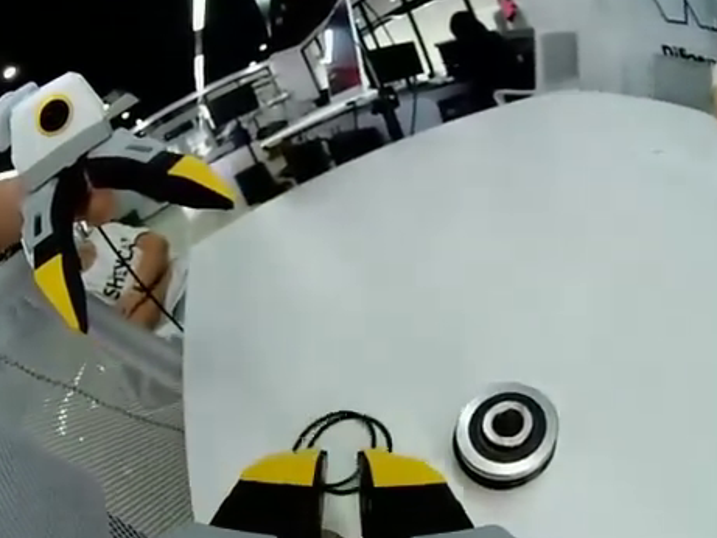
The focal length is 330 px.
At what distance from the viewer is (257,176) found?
3.33 meters

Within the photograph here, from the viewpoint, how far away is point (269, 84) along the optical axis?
405.5cm

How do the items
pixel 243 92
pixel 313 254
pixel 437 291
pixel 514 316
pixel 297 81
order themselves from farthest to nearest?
pixel 297 81, pixel 243 92, pixel 313 254, pixel 437 291, pixel 514 316

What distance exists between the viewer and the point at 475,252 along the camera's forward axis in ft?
0.78

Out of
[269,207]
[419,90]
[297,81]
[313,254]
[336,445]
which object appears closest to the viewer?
[336,445]

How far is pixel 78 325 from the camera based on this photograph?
101 mm

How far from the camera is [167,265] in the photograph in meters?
0.88

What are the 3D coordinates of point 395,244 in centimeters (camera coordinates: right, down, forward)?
(3.2, -2.1, 28.5)

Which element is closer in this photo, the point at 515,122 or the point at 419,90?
the point at 515,122

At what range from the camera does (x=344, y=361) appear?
0.19 metres

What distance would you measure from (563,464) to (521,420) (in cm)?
3.2

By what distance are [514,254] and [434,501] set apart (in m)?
0.19

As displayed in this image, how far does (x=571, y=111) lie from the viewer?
0.53 metres

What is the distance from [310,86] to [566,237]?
488.6 centimetres

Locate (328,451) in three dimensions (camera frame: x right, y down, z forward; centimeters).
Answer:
(-1.4, 8.8, 14.1)

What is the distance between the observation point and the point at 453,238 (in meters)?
0.27

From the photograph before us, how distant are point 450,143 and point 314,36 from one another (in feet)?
15.15

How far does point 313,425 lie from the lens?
15.6 centimetres

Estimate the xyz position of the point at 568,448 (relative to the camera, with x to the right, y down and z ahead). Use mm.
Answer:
(89, 73, 101)

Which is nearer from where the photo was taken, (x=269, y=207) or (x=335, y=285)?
(x=335, y=285)

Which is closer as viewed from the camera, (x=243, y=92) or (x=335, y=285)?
(x=335, y=285)

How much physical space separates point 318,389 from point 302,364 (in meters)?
0.03

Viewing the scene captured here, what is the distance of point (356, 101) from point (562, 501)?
65.3cm
